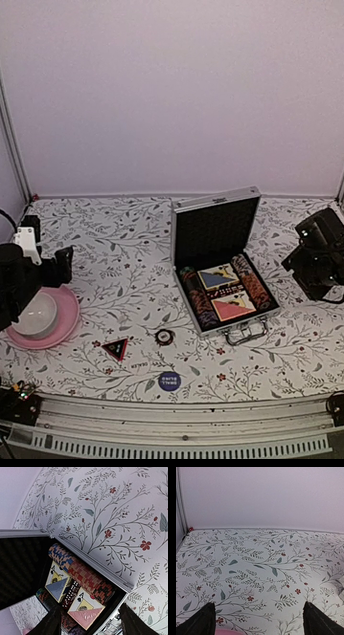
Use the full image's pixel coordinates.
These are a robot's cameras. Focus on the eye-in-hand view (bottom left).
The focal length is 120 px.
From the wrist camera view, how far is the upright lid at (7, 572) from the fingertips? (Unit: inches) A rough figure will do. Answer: 9
